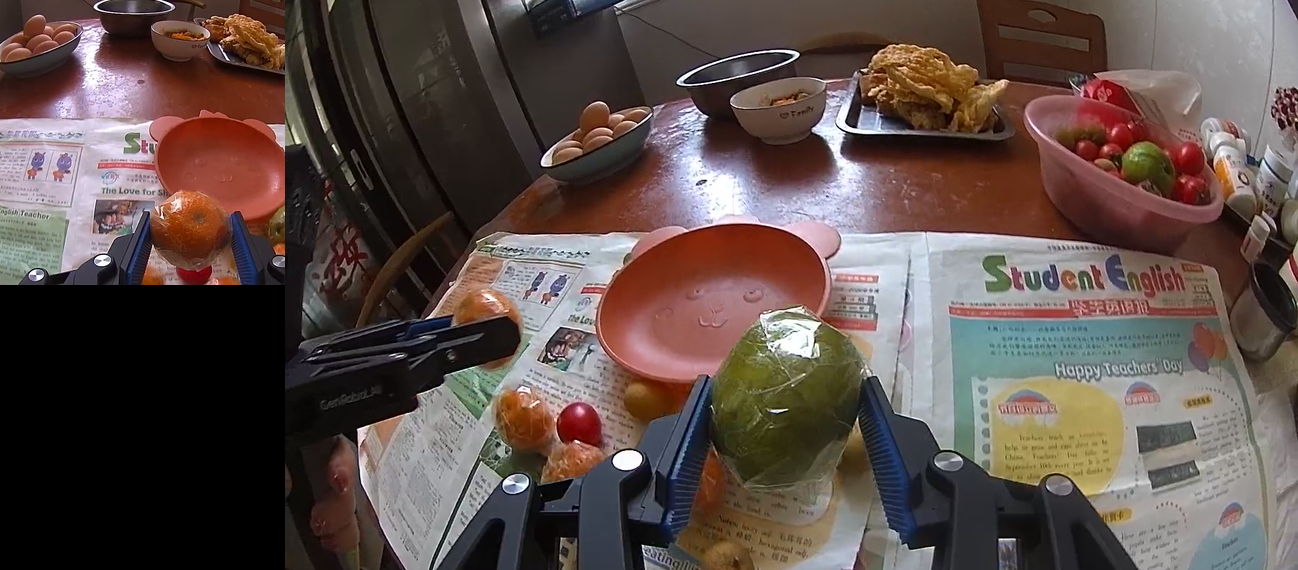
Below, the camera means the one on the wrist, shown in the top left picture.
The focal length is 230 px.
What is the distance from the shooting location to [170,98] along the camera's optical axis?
1.110 feet

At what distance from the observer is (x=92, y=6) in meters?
1.05

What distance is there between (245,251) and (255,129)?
219 millimetres

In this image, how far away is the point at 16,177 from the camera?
23.5cm

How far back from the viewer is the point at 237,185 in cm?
23.1

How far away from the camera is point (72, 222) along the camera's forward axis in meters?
0.20

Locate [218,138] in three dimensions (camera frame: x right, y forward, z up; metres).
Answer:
(0.093, 0.268, 0.006)

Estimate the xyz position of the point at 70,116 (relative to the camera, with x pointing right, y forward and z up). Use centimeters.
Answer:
(-10.2, 30.5, 3.8)

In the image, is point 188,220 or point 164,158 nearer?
point 188,220

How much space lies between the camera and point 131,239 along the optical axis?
0.299ft

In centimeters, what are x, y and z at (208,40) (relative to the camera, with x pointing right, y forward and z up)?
(11.3, 38.0, 19.2)

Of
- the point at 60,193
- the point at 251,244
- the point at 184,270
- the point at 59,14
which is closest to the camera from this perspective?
the point at 251,244

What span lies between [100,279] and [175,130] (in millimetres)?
202

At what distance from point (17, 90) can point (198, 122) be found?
31.1 centimetres

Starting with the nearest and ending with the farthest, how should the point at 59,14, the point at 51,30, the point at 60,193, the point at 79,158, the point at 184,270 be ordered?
the point at 184,270, the point at 60,193, the point at 79,158, the point at 51,30, the point at 59,14

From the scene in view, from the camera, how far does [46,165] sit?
24.5 cm

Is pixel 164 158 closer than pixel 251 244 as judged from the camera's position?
No

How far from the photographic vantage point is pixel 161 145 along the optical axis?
0.24 meters

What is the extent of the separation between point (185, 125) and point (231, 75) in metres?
0.21

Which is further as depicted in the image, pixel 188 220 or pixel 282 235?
pixel 282 235

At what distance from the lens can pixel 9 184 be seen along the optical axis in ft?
0.75

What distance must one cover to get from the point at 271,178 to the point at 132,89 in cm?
23.7

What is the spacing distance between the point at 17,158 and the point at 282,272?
0.929ft
